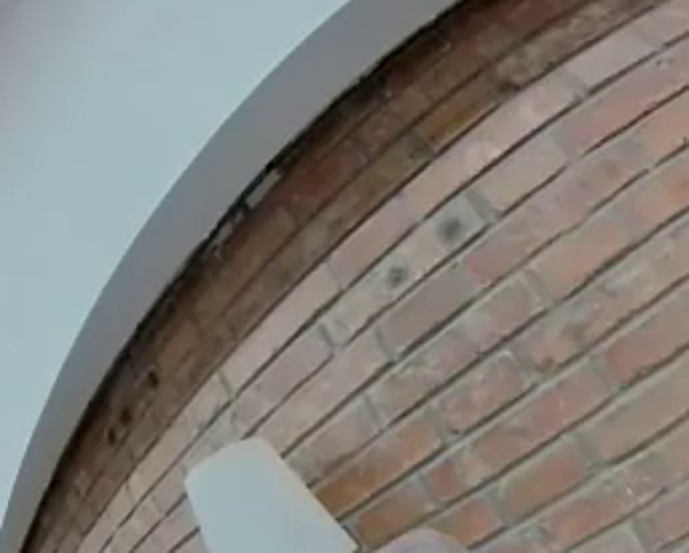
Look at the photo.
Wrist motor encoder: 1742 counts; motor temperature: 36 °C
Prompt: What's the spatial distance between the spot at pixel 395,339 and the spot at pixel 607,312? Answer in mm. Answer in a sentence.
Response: The segment joining the spot at pixel 395,339 and the spot at pixel 607,312 has a length of 245 mm.

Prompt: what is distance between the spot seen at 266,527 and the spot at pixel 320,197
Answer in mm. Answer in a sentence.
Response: Taking depth into account, the spot seen at 266,527 and the spot at pixel 320,197 are 420 mm apart.

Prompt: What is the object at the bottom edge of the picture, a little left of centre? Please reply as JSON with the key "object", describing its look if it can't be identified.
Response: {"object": "smooth, whitish piece with a blunt end and rounded corners"}

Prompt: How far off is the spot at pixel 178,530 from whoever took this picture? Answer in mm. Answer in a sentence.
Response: From the viewpoint of this photo, the spot at pixel 178,530 is 634 mm away.

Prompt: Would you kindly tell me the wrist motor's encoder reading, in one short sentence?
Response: The wrist motor's encoder reads 1742 counts.

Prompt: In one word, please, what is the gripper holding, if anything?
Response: Nothing

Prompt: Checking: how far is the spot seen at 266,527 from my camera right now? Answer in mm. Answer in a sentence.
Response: The estimated depth of the spot seen at 266,527 from the camera is 368 mm.

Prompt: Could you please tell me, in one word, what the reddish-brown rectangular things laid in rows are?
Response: Bricks

